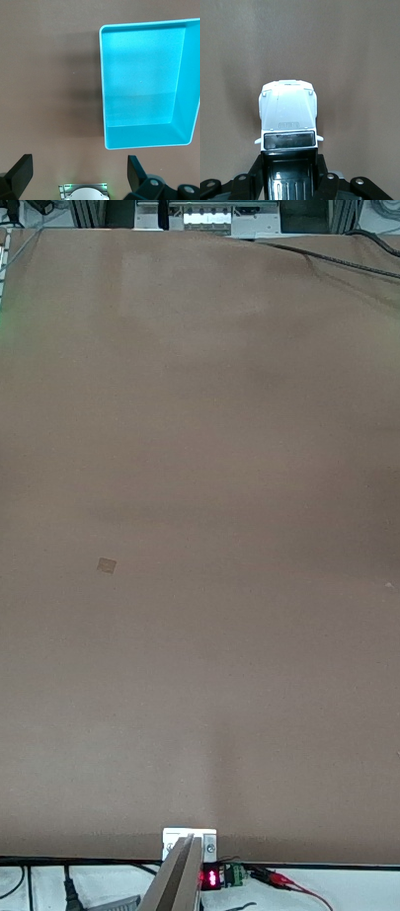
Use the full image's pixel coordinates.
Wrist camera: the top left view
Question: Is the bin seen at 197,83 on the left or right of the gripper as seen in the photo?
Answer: right

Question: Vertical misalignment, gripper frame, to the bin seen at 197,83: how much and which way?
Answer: up: 76 mm

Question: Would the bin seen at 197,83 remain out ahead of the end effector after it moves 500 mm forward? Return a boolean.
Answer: false

